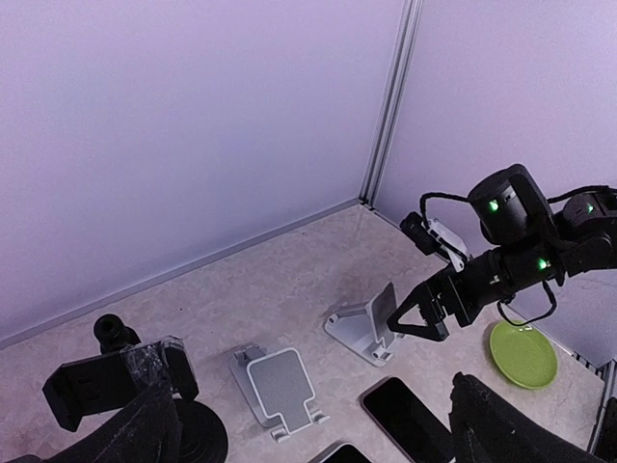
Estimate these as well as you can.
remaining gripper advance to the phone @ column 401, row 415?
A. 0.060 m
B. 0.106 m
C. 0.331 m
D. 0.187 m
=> D
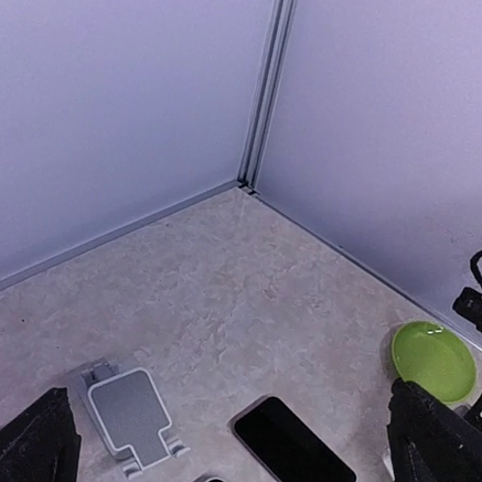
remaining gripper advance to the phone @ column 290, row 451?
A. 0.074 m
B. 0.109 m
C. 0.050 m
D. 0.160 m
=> D
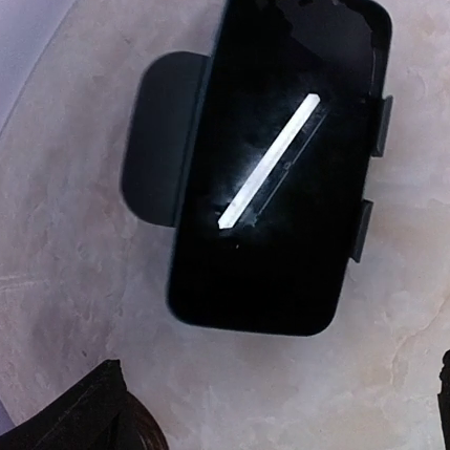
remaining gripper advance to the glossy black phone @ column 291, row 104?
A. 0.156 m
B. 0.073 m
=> B
